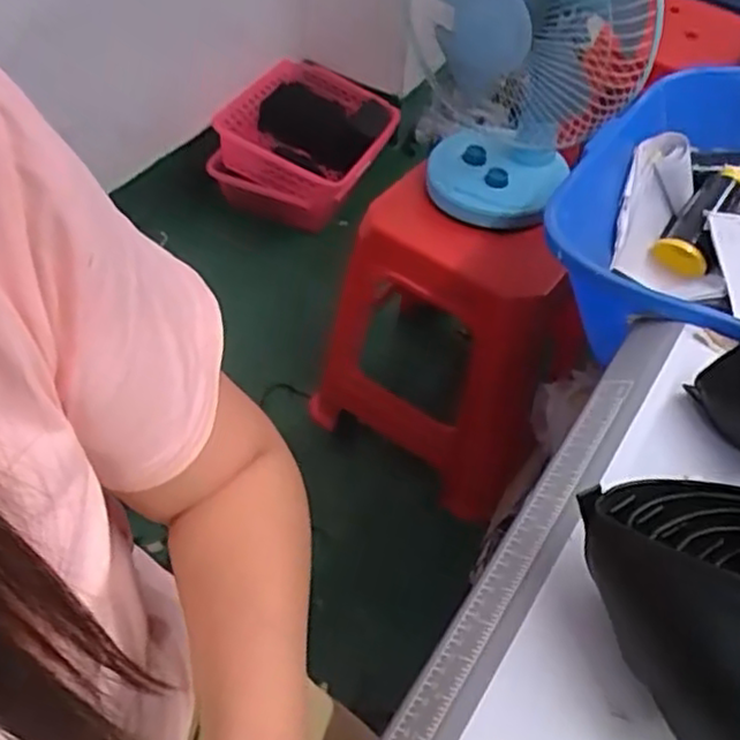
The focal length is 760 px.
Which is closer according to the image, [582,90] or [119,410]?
[119,410]

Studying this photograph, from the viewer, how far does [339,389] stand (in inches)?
52.68

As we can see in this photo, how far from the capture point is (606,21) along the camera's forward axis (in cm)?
78.8

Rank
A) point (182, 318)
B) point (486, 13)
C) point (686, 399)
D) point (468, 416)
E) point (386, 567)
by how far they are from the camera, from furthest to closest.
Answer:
1. point (386, 567)
2. point (468, 416)
3. point (486, 13)
4. point (686, 399)
5. point (182, 318)

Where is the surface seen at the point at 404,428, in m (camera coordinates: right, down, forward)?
(0.059, 0.101, 1.317)

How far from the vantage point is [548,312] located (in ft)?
3.362

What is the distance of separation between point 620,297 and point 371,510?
86.2cm

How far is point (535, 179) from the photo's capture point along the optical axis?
1137 millimetres

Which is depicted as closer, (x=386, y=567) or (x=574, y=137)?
(x=574, y=137)

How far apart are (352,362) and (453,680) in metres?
0.895

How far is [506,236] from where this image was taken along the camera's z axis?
107.0 centimetres

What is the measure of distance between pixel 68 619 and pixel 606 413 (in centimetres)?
40.1

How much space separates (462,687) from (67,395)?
273 mm

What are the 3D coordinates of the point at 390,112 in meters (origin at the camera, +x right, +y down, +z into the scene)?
(0.048, -0.610, 1.790)

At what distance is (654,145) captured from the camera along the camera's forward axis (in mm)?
823

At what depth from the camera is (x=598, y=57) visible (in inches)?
32.83

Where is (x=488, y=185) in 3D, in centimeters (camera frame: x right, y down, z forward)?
(16.9, -26.4, 108.0)

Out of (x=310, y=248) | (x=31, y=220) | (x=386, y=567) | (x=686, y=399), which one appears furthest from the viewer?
(x=310, y=248)

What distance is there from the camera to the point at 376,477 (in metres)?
1.378

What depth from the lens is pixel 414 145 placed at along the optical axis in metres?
1.998

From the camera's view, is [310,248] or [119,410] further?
[310,248]

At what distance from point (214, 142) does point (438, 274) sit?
89.4 centimetres

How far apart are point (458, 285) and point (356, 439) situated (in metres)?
0.422
